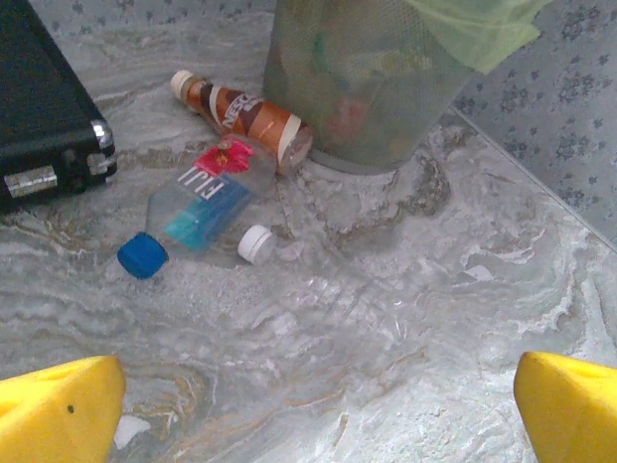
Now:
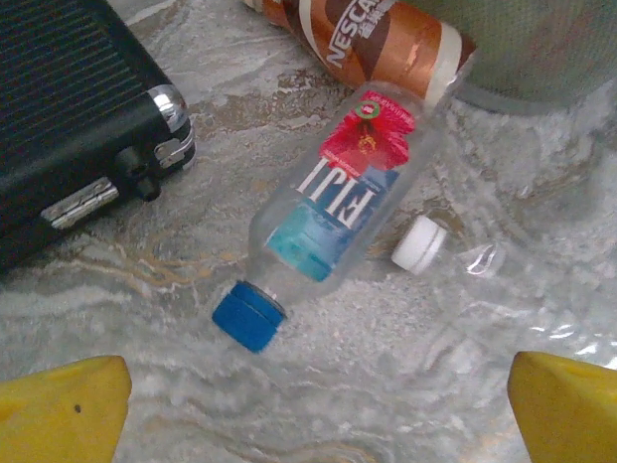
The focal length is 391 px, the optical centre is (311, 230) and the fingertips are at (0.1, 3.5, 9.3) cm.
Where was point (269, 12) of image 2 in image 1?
[190, 103]
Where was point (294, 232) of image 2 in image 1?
[174, 202]
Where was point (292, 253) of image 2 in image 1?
[173, 216]
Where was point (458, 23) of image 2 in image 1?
[302, 116]
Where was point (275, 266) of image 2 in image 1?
[162, 225]
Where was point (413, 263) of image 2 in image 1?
[249, 251]
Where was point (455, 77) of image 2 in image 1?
[292, 140]
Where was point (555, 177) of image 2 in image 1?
[369, 224]
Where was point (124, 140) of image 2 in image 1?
[68, 146]
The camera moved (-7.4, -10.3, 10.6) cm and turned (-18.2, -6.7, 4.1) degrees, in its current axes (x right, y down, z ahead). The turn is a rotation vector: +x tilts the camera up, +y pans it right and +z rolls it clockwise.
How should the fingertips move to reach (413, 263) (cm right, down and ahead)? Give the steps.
In image 1: (249, 251)
Lens distortion: small
Corrected for the turn = (249, 251) rotated by (18.2, 6.7, -4.1) degrees = (291, 128)
Disparity in y = 128 - 263 = -135 px
Pixels from centre = 128 - 230 = -102 px
Depth = (focal length * move down - pixels from centre * move ahead) / disparity = (391 * (-10.3) - (-102) * 10.6) / (-135) = (-4027.3 - (-1081.2)) / (-135) = -2946.1 / (-135) = 21.8 cm
Right of the camera = (x - centre x) * depth / focal length = (413 - 311) * 21.8 / 391 = 5.7 cm
Down from the camera = (y - centre y) * depth / focal length = (263 - 230) * 21.8 / 391 = 1.8 cm
From the fingertips = (right, down, depth) - fingertips = (5.7, 1.8, 21.8) - (0.1, 3.5, 9.3) = (5.6, -1.7, 12.5) cm
Between the fingers? no
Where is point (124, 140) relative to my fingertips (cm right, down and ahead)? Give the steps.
In image 1: (68, 146)
Lens distortion: small
Corrected for the turn = (68, 146) rotated by (18.2, 6.7, -4.1) degrees = (94, 31)
Disparity in y = 31 - 140 = -109 px
Pixels from centre = 31 - 230 = -199 px
Depth = (focal length * move down - pixels from centre * move ahead) / disparity = (391 * (-10.3) - (-199) * 10.6) / (-109) = (-4027.3 - (-2109.4)) / (-109) = -1917.9 / (-109) = 17.6 cm
Right of the camera = (x - centre x) * depth / focal length = (124 - 311) * 17.6 / 391 = -8.4 cm
Down from the camera = (y - centre y) * depth / focal length = (140 - 230) * 17.6 / 391 = -4.1 cm
From the fingertips = (right, down, depth) - fingertips = (-8.4, -4.1, 17.6) - (0.1, 3.5, 9.3) = (-8.5, -7.6, 8.3) cm
Between the fingers? no
